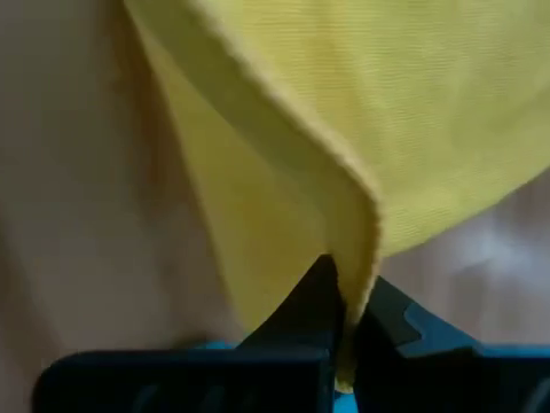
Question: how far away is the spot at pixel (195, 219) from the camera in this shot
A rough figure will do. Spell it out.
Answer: six inches

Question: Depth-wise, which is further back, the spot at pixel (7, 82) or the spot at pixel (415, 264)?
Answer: the spot at pixel (415, 264)

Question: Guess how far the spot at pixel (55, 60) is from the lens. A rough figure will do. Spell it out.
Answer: four inches

